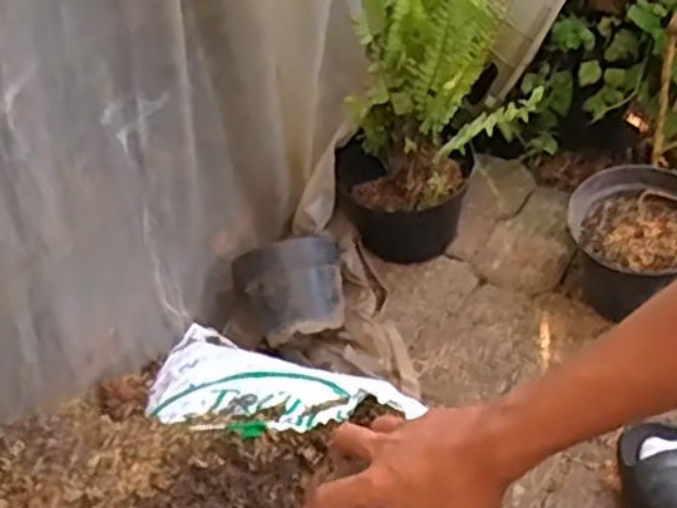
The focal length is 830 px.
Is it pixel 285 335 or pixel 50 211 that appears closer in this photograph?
pixel 50 211

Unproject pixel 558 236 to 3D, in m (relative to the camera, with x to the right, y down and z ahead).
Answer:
(0.291, -0.023, 1.065)

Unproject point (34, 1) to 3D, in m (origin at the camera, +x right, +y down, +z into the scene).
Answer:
(-0.213, -0.183, 0.678)

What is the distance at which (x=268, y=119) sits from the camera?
35.94 inches

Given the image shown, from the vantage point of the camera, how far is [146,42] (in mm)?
774

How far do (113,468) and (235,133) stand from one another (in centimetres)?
35.9

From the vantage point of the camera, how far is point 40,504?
735 mm

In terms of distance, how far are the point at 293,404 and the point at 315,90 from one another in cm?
33.3

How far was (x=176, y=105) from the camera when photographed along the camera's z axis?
0.823 metres

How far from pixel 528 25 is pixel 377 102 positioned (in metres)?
0.290

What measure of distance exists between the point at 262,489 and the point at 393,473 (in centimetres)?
30.6

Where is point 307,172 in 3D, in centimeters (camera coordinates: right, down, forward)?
(-2.8, -9.1, 97.7)

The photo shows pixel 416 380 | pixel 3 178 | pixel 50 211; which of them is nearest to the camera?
pixel 3 178

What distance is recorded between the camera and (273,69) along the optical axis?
882mm

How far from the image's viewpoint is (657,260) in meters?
0.892

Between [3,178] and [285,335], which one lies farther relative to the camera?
[285,335]

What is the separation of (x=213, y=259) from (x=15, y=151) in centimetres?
34.3

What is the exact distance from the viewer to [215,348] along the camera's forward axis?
933 millimetres

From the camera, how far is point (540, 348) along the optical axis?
95.4 centimetres

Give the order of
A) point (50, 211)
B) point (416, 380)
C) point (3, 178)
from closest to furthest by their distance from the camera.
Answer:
point (3, 178), point (50, 211), point (416, 380)

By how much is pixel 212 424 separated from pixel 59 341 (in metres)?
0.171

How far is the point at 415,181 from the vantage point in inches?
40.37
